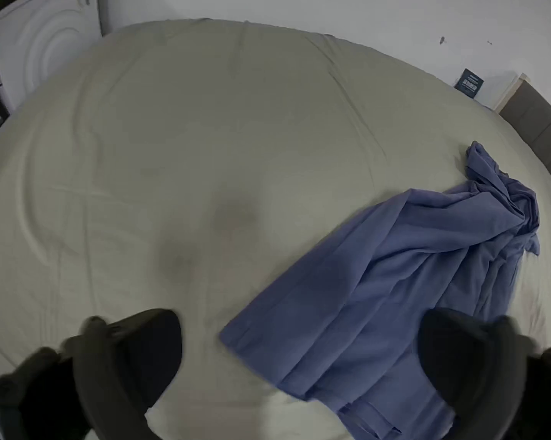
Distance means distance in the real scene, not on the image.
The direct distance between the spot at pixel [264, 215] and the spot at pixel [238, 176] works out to 5.1 cm.
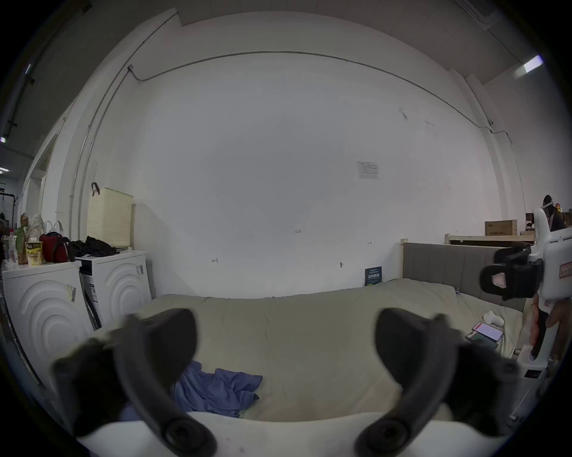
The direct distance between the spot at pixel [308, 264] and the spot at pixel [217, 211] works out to 80.5 cm.
